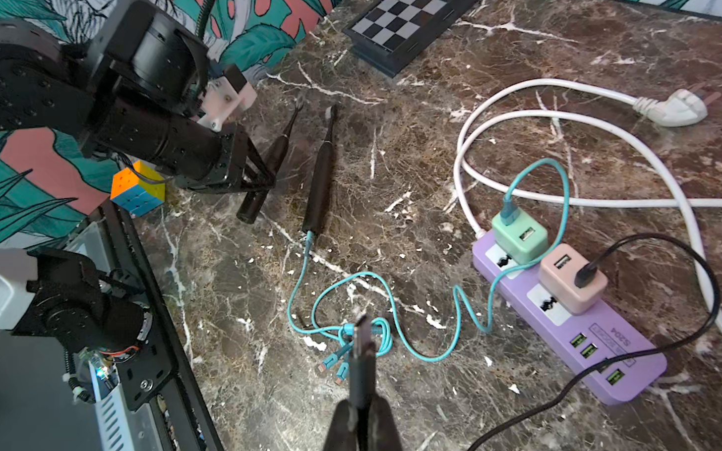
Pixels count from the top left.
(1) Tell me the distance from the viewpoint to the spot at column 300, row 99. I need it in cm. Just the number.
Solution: 57.9
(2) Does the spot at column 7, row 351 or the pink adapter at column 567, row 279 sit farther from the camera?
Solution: spot at column 7, row 351
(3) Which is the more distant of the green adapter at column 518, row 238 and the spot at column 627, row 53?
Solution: spot at column 627, row 53
